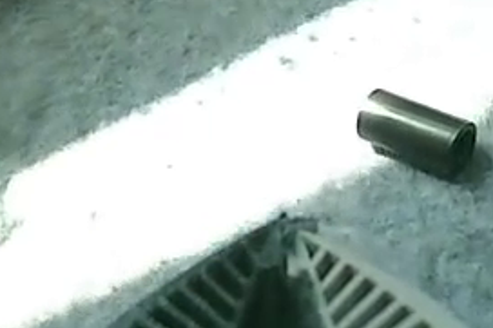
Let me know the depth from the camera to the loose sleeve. 0.249 metres
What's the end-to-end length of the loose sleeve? 0.038 metres
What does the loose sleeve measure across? 0.018 metres
